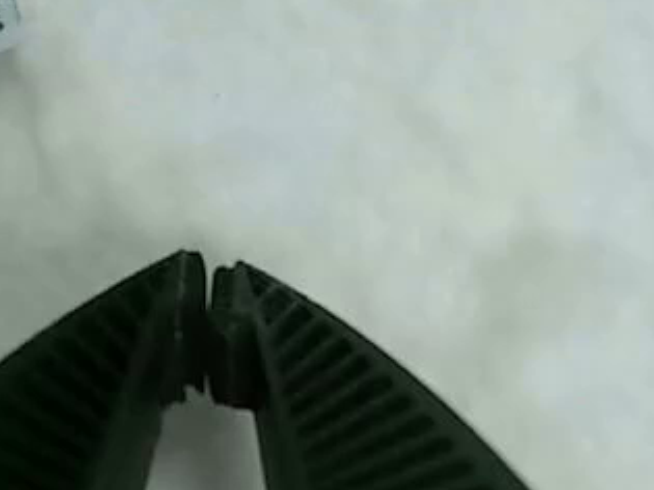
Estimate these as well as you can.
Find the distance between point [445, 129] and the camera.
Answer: 14.8 cm.
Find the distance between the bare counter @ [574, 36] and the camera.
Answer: 14.7 cm.
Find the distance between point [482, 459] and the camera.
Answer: 10.2 cm.
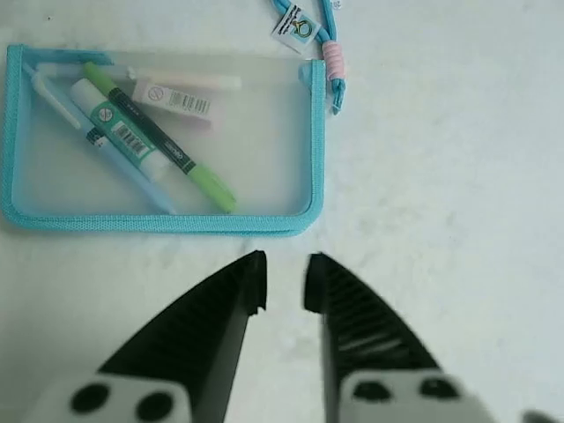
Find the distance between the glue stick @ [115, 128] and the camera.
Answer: 28.7 cm.
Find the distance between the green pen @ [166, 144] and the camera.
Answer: 29.0 cm.
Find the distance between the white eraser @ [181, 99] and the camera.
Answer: 30.0 cm.
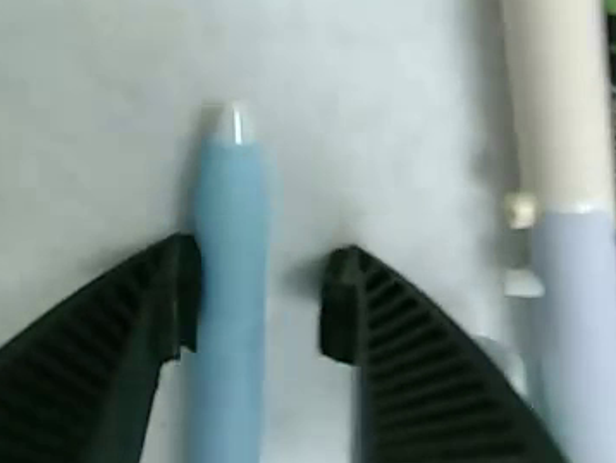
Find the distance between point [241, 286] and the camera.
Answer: 13.2 cm.
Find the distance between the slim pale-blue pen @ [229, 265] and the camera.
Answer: 13.0 cm.
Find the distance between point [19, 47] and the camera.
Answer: 11.3 cm.
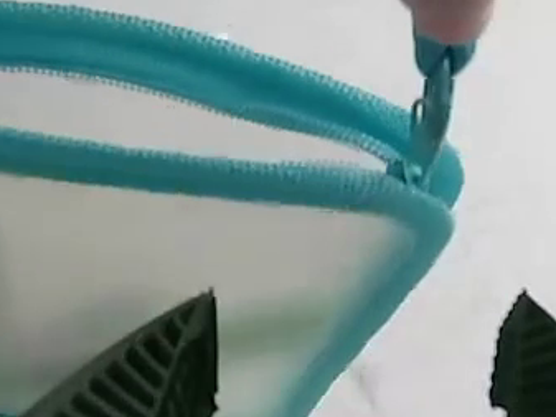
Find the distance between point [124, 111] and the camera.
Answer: 38.9 cm.
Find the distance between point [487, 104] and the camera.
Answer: 48.1 cm.
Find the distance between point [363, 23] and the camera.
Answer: 49.2 cm.
